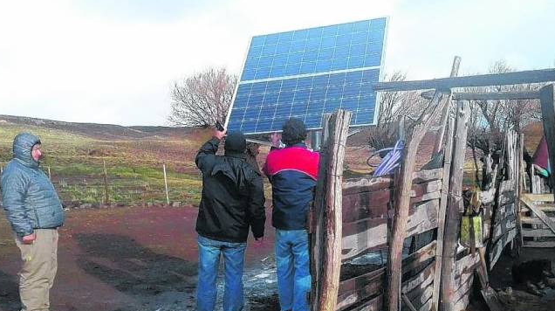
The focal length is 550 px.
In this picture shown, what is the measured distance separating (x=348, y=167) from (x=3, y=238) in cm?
2455

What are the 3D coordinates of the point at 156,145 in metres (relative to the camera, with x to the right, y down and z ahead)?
(-10.56, -0.88, 47.89)

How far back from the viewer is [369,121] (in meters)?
9.83

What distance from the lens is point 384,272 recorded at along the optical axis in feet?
16.5

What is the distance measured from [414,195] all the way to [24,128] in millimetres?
56332

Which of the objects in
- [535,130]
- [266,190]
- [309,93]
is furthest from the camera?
[535,130]

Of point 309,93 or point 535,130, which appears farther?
point 535,130

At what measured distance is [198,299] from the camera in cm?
556

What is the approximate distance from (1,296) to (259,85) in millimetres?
7240

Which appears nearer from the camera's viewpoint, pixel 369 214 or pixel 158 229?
pixel 369 214

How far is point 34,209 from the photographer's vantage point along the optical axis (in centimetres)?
562

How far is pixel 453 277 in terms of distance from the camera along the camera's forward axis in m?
6.10

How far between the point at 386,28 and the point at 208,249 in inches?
325

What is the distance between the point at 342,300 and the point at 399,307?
2.96 ft

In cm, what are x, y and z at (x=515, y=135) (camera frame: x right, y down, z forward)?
(491, -41, 1133)

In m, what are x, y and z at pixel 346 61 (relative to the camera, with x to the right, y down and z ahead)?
(1.48, -2.03, 11.85)

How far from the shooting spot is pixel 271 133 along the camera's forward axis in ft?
34.8

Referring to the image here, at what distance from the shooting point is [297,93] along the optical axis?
38.3ft

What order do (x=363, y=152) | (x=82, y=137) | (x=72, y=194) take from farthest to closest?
(x=82, y=137) > (x=363, y=152) > (x=72, y=194)

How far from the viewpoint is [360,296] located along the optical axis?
185 inches

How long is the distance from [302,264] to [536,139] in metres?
37.1

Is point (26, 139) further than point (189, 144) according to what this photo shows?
No

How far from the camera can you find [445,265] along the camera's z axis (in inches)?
238
